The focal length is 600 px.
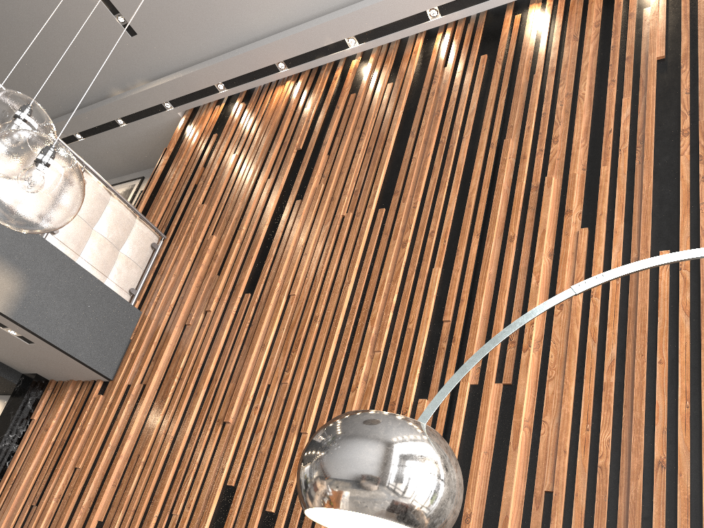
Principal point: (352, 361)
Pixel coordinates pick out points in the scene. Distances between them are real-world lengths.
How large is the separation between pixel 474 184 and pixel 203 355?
6.91ft

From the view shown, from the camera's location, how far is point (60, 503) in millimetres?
4104

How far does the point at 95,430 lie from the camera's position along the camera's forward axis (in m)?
4.28

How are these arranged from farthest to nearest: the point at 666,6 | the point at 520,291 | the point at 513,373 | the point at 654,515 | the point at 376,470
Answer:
1. the point at 666,6
2. the point at 520,291
3. the point at 513,373
4. the point at 654,515
5. the point at 376,470

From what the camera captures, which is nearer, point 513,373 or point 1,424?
point 513,373

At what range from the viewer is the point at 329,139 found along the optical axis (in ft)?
15.4

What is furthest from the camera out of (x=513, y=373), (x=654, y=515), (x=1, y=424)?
(x=1, y=424)

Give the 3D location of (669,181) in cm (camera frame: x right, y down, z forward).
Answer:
(163, -93, 309)

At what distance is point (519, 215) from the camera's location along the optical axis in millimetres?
3424

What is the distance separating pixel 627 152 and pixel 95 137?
19.3ft

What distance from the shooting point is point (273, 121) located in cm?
526

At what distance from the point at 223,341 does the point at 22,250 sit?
1420 millimetres

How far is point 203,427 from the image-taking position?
3.81 m

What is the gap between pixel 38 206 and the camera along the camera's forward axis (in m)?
1.36

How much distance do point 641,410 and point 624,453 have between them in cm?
20

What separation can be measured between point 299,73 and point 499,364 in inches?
152

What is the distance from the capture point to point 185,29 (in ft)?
18.2

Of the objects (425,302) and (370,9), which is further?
(370,9)

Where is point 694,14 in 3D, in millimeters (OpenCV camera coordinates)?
(2037, -2064, 3577)

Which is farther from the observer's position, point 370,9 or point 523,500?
point 370,9

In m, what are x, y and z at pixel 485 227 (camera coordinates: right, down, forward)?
(0.78, -0.79, 3.52)

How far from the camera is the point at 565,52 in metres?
3.93

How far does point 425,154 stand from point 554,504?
2.54 meters
